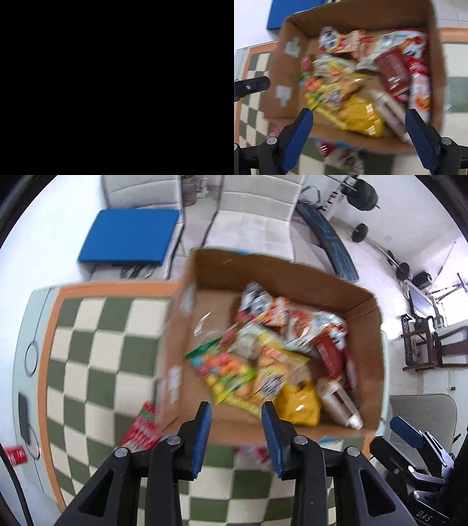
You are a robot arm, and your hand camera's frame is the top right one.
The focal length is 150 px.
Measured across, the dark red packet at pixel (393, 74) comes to 0.051m.
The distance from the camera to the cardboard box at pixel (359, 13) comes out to 0.295m.
